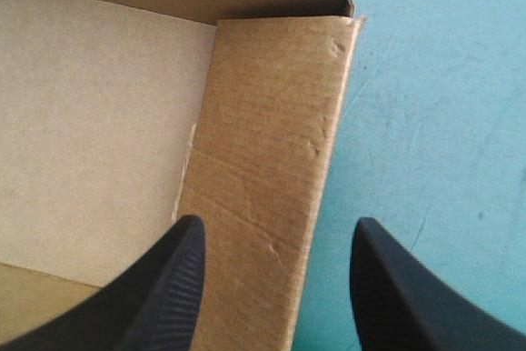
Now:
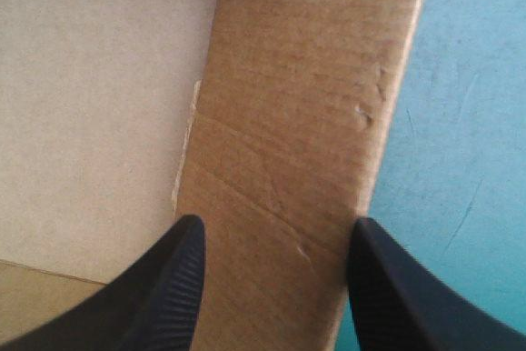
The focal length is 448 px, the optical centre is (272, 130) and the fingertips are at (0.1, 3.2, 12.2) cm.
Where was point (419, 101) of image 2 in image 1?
[377, 142]
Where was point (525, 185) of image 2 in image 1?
[464, 210]
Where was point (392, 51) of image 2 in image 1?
[330, 104]
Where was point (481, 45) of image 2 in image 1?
[423, 100]
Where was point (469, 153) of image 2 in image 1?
[418, 183]
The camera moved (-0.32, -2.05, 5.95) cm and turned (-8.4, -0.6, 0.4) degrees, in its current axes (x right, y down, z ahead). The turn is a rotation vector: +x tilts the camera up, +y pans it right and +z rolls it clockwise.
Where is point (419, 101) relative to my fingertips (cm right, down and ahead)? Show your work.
Match in image 1: (377, 142)
Lens distortion: small
Without the rotation = (377, 142) rotated by (8.4, 0.6, -0.4) degrees = (383, 75)
Shift in x = 383 - 419 = -36 px
Pixels from centre = 383 - 272 = 111 px
Depth = (focal length * move right - pixels from centre * move ahead) / shift = (448 * (-0.32) - 111 * 5.95) / (-36) = (-143.36 - 660.45) / (-36) = -803.81 / (-36) = 22.3 cm
Right of the camera = (x - centre x) * depth / focal length = (419 - 272) * 22.3 / 448 = 7.3 cm
Down from the camera = (y - centre y) * depth / focal length = (101 - 130) * 22.3 / 448 = -1.4 cm
Offset = (right, down, depth) - fingertips = (7.3, -1.4, 22.3) - (0.1, 3.2, 12.2) = (7.2, -4.6, 10.1) cm
Between the fingers? no
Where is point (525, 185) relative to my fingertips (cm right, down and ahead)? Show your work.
Match in image 1: (464, 210)
Lens distortion: small
Without the rotation = (464, 210) rotated by (8.4, 0.6, -0.4) degrees = (467, 142)
Shift in x = 467 - 525 = -58 px
Pixels from centre = 467 - 272 = 195 px
Depth = (focal length * move right - pixels from centre * move ahead) / shift = (448 * (-0.32) - 195 * 5.95) / (-58) = (-143.36 - 1160.25) / (-58) = -1303.61 / (-58) = 22.5 cm
Right of the camera ~ 12.6 cm
Down from the camera ~ 2.7 cm
Offset = (right, down, depth) - fingertips = (12.6, 2.7, 22.5) - (0.1, 3.2, 12.2) = (12.5, -0.5, 10.3) cm
Between the fingers? no
